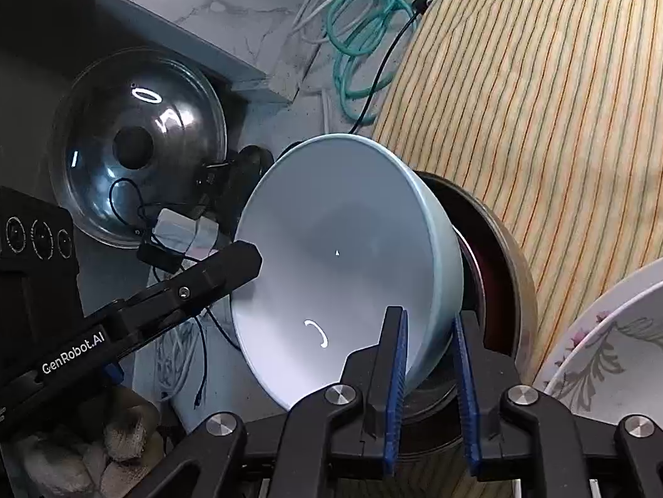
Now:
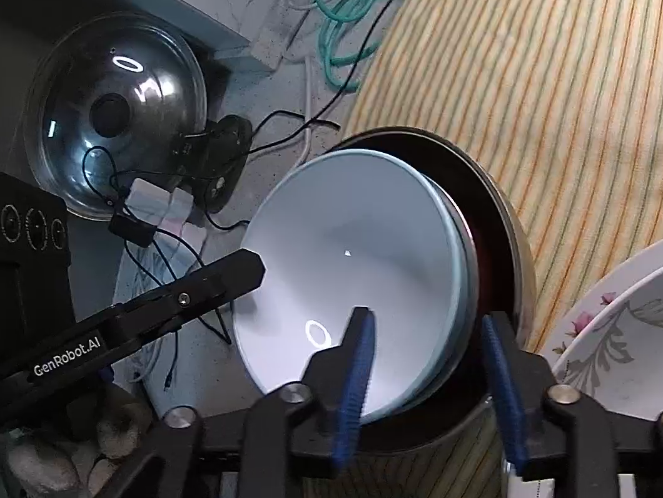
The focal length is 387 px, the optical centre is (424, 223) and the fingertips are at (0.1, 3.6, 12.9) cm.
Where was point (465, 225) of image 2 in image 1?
[467, 247]
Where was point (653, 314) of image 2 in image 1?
[640, 331]
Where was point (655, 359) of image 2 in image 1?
[644, 371]
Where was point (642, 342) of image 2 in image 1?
[632, 356]
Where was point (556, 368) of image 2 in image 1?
[554, 379]
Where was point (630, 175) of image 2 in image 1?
[623, 202]
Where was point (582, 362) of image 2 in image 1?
[577, 374]
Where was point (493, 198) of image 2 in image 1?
[489, 225]
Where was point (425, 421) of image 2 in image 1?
[442, 427]
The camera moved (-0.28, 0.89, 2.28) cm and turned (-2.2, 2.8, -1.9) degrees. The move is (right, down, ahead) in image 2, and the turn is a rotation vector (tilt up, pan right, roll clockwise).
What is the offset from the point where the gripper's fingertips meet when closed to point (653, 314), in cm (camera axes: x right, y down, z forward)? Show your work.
Match in image 1: (640, 331)
Lens distortion: large, but it mostly cancels out here
With the camera's turn undone = (640, 331) rotated by (2.2, -2.8, 1.9) degrees = (611, 319)
Parallax in x = 611 - 653 = -42 px
Pixels from centre = 611 - 424 = 187 px
Depth = (focal length * move right - pixels from centre * move ahead) / parallax = (387 * (-0.28) - 187 * 2.28) / (-42) = (-108.36 - 426.36) / (-42) = -534.72 / (-42) = 12.7 cm
Right of the camera ≈ 8.8 cm
Down from the camera ≈ 3.5 cm
From the fingertips = (right, down, depth) - fingertips = (8.8, 3.5, 12.7) - (0.1, 3.6, 12.9) = (8.7, -0.1, -0.2) cm
Between the fingers? no
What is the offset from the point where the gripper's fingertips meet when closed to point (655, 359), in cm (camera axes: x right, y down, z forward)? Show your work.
Match in image 1: (644, 371)
Lens distortion: large, but it mostly cancels out here
With the camera's turn undone = (644, 371) rotated by (2.2, -2.8, 1.9) degrees = (612, 357)
Parallax in x = 612 - 655 = -43 px
Pixels from centre = 612 - 424 = 188 px
Depth = (focal length * move right - pixels from centre * move ahead) / parallax = (387 * (-0.28) - 188 * 2.28) / (-43) = (-108.36 - 428.64) / (-43) = -537 / (-43) = 12.5 cm
Right of the camera ≈ 9.1 cm
Down from the camera ≈ 5.3 cm
From the fingertips = (right, down, depth) - fingertips = (9.1, 5.3, 12.5) - (0.1, 3.6, 12.9) = (9.0, 1.7, -0.4) cm
Between the fingers? no
